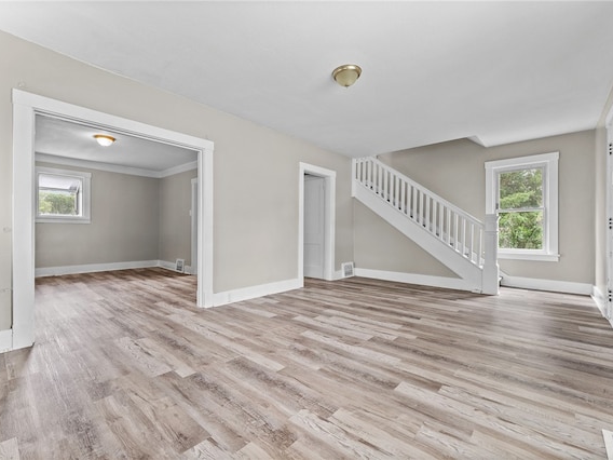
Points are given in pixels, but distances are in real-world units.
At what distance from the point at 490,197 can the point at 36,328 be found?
659 centimetres

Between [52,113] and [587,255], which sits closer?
[52,113]

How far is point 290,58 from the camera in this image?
2.54 metres

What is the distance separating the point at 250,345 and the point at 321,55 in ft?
8.22

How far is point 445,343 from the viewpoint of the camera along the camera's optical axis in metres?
2.46

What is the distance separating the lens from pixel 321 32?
7.22 feet

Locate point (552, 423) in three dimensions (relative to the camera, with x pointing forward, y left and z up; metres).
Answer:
(1.45, -1.21, -0.95)

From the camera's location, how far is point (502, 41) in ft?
7.57

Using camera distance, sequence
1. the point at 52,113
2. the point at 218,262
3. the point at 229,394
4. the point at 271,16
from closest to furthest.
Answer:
the point at 229,394 < the point at 271,16 < the point at 52,113 < the point at 218,262

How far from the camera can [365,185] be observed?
5.99 metres

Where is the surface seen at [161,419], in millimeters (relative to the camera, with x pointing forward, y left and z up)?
(1458, 728, -949)

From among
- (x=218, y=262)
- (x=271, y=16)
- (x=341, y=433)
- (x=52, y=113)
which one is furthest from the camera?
(x=218, y=262)

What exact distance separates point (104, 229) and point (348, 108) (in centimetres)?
615

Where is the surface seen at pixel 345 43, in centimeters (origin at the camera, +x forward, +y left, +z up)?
(233, -31, 148)

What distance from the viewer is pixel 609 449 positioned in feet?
4.19

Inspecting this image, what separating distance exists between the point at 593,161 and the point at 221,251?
18.6 feet

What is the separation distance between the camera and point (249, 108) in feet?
11.8

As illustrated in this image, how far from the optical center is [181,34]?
2.22m

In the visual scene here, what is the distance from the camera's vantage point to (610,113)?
10.0ft

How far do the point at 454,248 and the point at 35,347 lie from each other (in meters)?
5.30

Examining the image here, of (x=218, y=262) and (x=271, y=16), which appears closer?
(x=271, y=16)

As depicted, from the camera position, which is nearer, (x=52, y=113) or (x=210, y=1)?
(x=210, y=1)

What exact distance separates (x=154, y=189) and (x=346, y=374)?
23.6ft
